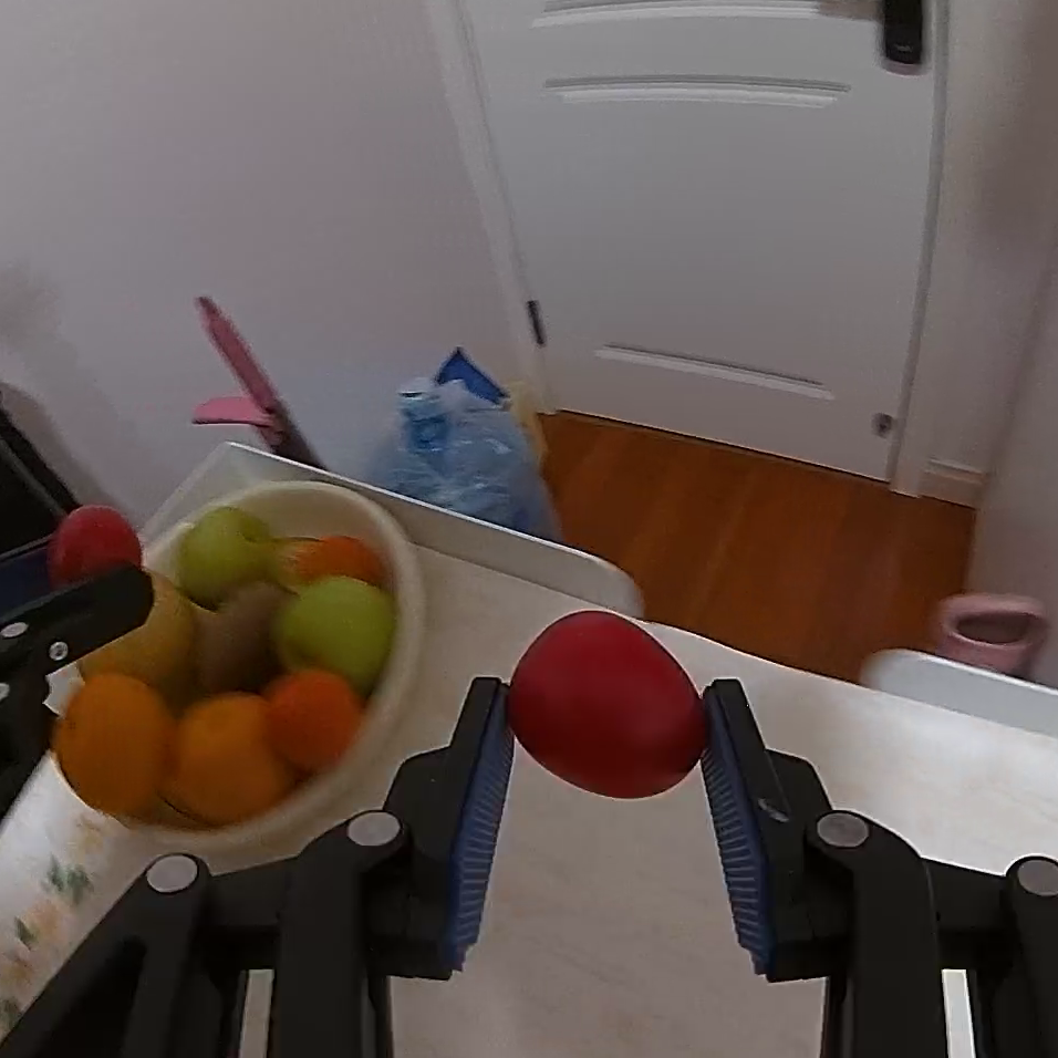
(1) To make the red tomato near (601,705) as far from the camera as the small orange fruit near (226,776), which way would the red tomato near (601,705) need to move, toward the camera or away from the camera?
(a) away from the camera (b) toward the camera
Solution: a
(2) If someone denied that the red tomato near (601,705) is farther from the camera than the small orange fruit near (226,776), would they be right or wrong?
(a) right (b) wrong
Solution: a
(3) Trimming a strip off just one side edge, which side, right or left, would you crop to cut out the red tomato near (601,705) but keep the small orange fruit near (226,776)?
(a) right (b) left
Solution: a
